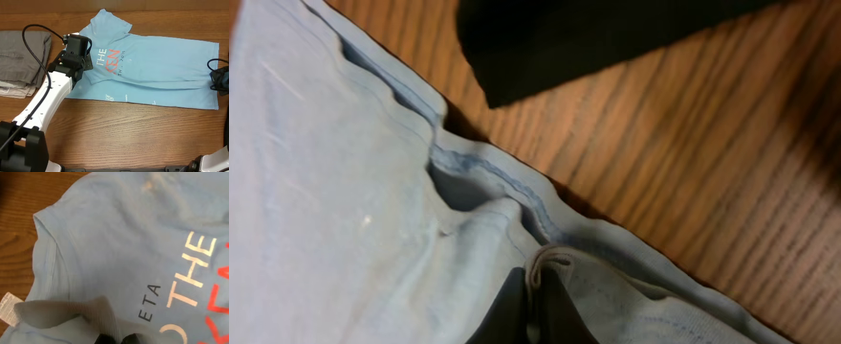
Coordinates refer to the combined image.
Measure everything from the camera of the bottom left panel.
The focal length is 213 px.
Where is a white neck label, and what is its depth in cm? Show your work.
Location: (8, 308)
Opposite edges: (3, 321), (18, 297)
Span in pixels = sqrt((18 - 3)^2 + (321 - 297)^2) = 28 px
True span ≈ 2.9 cm
Distance from the camera = focal length * true span / span in pixels = 213 * 2.9 / 28 = 22.1 cm
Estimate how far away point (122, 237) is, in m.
0.24
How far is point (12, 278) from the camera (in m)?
0.23
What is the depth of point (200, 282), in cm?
23.7
